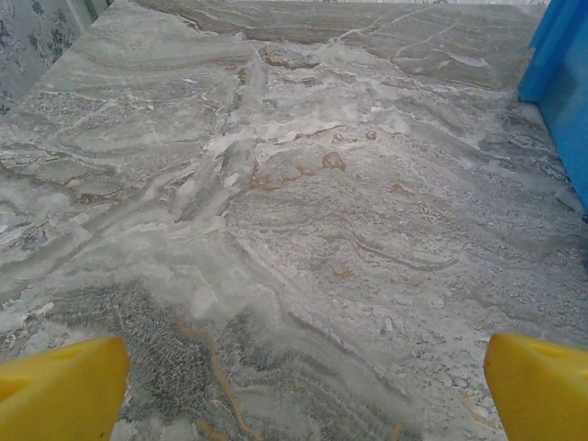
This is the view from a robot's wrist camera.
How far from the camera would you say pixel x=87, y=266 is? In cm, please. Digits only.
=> 17.7
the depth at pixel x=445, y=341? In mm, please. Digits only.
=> 150
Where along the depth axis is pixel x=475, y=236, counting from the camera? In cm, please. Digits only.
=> 18.0
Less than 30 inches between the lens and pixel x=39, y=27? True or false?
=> true
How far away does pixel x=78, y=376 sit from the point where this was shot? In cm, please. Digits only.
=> 7.5
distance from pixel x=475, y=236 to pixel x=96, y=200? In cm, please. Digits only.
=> 20.6
